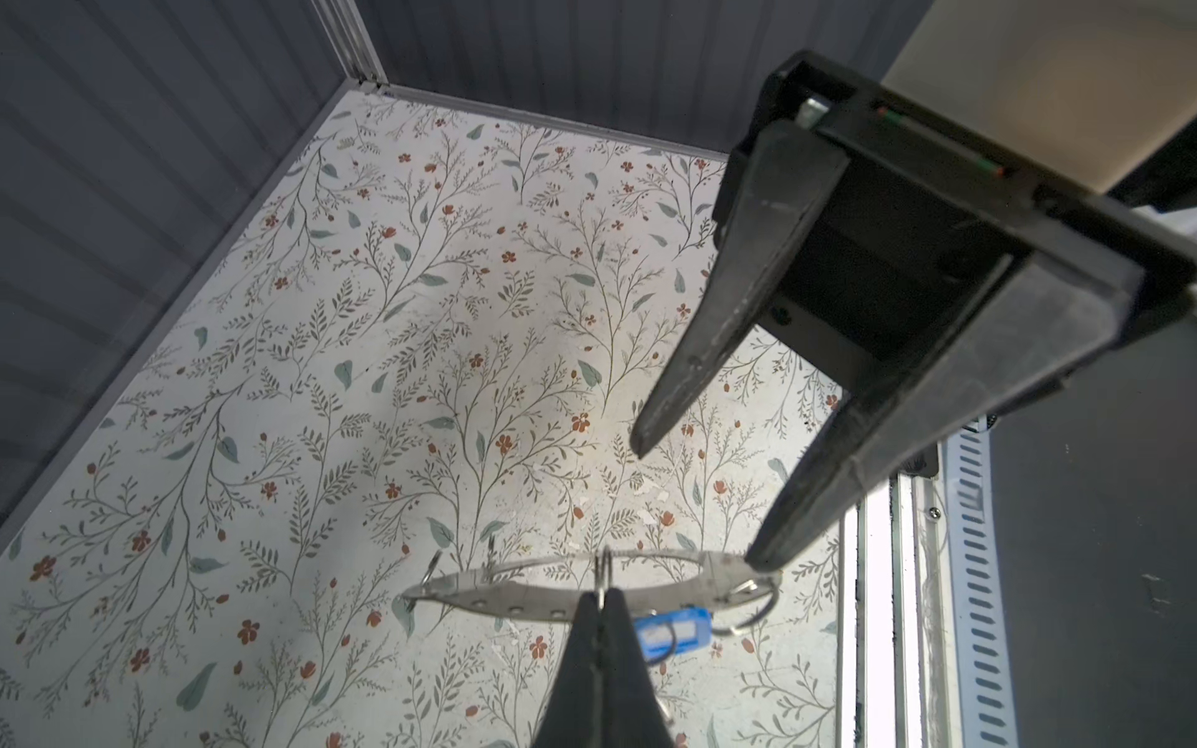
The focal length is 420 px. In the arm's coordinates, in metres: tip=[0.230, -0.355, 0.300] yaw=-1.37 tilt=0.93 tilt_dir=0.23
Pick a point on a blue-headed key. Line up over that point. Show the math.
Blue-headed key: at (674, 631)
Where the gripper would land: (604, 604)
Offset right in the image ≈ 0.020 m
Offset up in the image ≈ -0.003 m
Image right, in the arm's axes = (cos(yaw), sin(yaw)) = (cos(-1.37), sin(-1.37)) = (0.199, -0.980)
Image up, in the arm's axes = (-sin(yaw), cos(yaw)) = (0.980, 0.199)
Move = offset right * image right + offset up * image up = 0.020 * (0.199, -0.980) + (-0.003) * (0.980, 0.199) = (0.001, -0.020) m
New position = tip + move = (0.230, -0.355) + (0.001, -0.020) = (0.231, -0.375) m
Length of the move = sqrt(0.001^2 + (-0.020)^2) = 0.02002 m
Already lined up (within 0.02 m)? 0.02002 >= 0.02, so no
